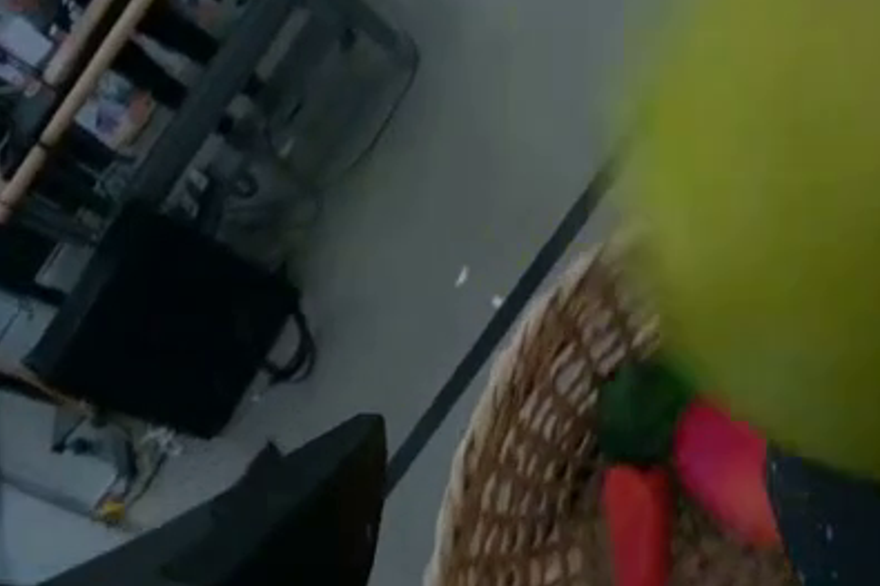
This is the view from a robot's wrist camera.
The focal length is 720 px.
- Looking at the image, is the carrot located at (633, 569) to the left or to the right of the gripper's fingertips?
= right
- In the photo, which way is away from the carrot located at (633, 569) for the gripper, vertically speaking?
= up
